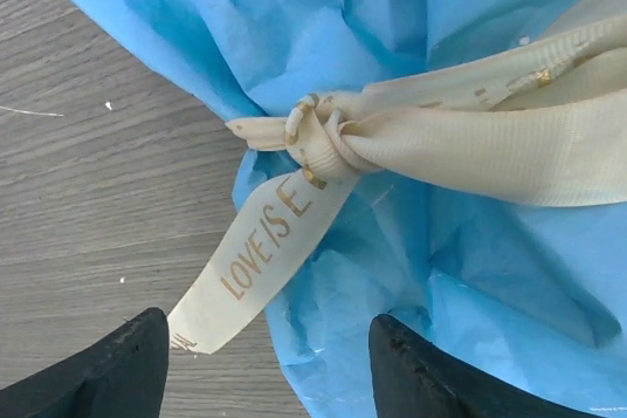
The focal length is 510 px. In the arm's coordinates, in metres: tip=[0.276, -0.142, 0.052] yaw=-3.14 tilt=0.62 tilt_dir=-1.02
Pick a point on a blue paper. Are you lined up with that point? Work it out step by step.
Blue paper: at (531, 286)
Where the gripper would land, going straight down: (279, 304)
Gap right in the image ≈ 0.067 m
Gap up in the image ≈ 0.024 m
Image right, in the arm's axes = (cos(yaw), sin(yaw)) = (cos(-3.14), sin(-3.14)) = (-1.000, -0.002)
Image up, in the arm's axes = (-sin(yaw), cos(yaw)) = (0.002, -1.000)
Move = gap right × image right + gap up × image up = 0.067 × (-1.000, -0.002) + 0.024 × (0.002, -1.000) = (-0.067, -0.024) m
Target = tip + move = (0.276, -0.142) + (-0.067, -0.024) = (0.209, -0.166) m
Length of the move = √((-0.067)² + (-0.024)²) = 0.071 m
Lined up (within 0.02 m)? 0.071 ≥ 0.02, so no
